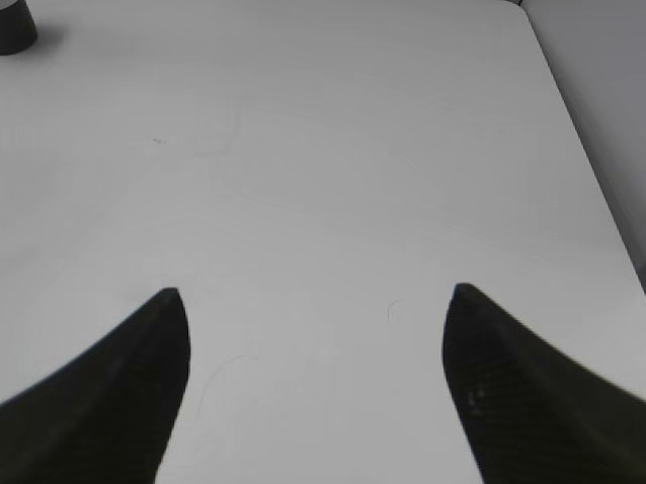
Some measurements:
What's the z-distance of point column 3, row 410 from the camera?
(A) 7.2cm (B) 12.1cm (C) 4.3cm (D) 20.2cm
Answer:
(A)
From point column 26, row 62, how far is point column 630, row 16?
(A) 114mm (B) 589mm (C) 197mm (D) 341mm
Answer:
(B)
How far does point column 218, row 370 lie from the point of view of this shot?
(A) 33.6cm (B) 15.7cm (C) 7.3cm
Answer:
(A)
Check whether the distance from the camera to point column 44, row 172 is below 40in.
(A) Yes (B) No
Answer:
(A)
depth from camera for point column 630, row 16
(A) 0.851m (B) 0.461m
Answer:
(B)
